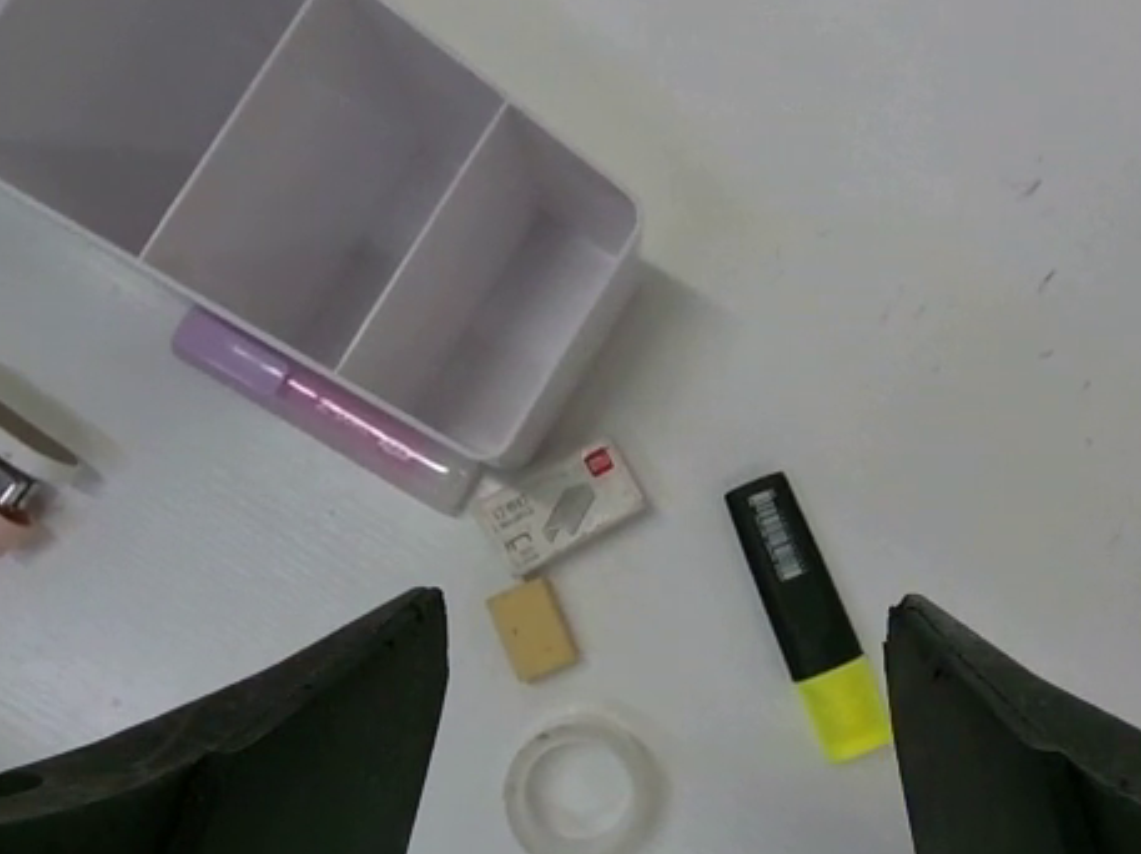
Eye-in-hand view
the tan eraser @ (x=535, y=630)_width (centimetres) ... 2.5
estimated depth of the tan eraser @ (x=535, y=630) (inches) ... 13.7
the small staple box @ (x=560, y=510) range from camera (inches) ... 13.7
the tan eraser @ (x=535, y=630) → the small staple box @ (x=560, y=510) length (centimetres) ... 4.3
